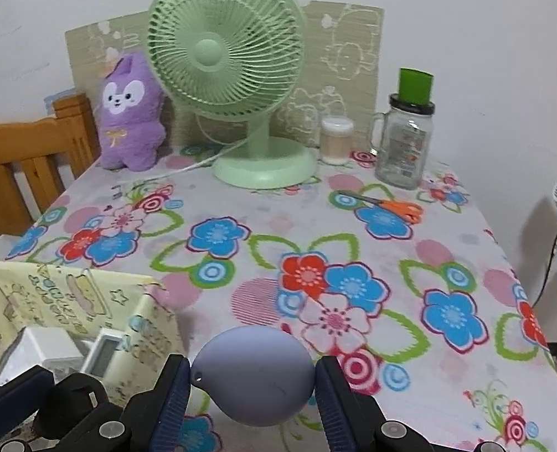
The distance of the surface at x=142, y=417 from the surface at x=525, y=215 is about 885 mm.
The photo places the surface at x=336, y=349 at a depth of 283 mm.
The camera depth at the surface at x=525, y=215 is 677 mm.
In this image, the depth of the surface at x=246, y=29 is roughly 338 mm.
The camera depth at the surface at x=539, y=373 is 249 mm.
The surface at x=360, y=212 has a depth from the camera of 461 mm.
